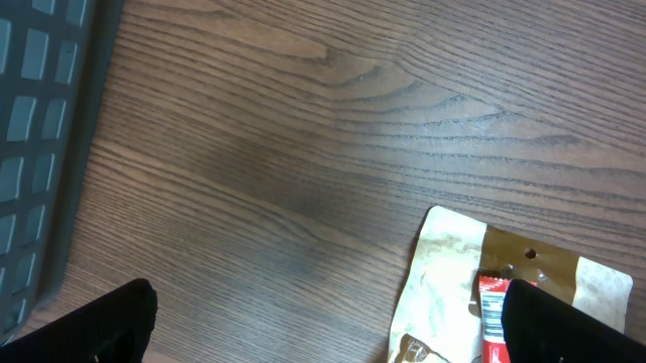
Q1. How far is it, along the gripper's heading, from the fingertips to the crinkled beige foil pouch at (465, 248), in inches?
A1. 5

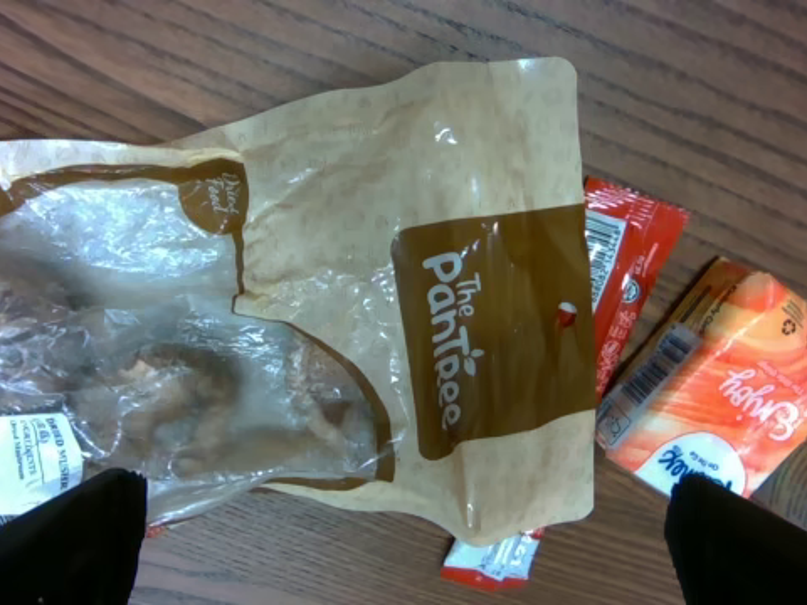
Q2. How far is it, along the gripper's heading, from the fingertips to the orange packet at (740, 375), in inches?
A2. 3

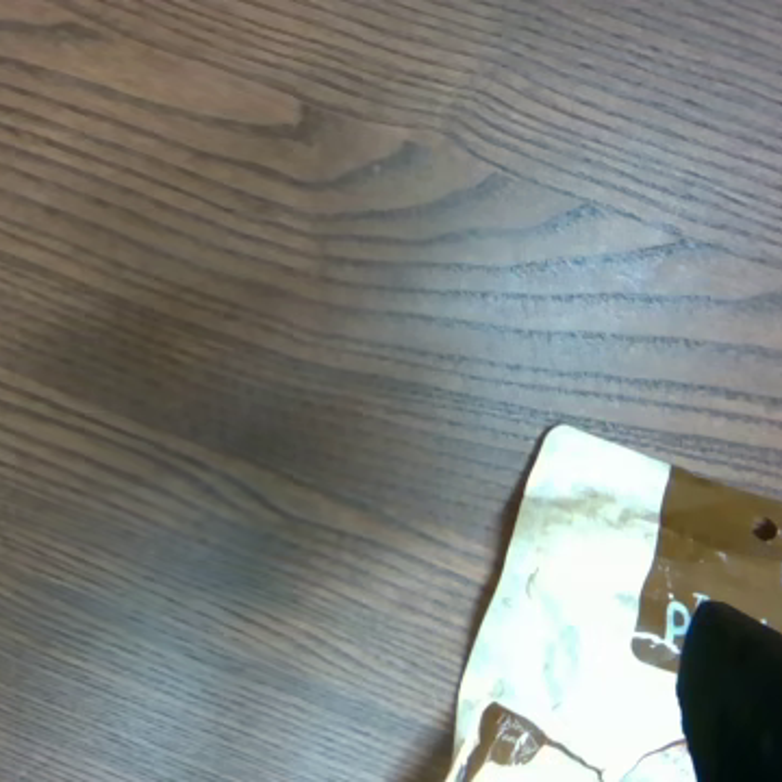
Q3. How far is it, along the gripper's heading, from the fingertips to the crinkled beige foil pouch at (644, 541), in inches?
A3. 5

